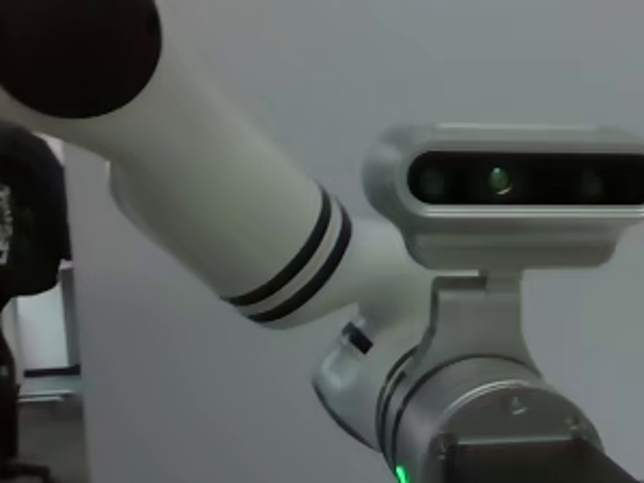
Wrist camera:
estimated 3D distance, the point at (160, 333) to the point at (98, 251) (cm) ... 6.2
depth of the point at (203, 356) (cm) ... 80.6
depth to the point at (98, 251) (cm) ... 81.3
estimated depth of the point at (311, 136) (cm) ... 78.3
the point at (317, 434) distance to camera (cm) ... 79.6
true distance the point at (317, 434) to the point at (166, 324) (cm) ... 11.4
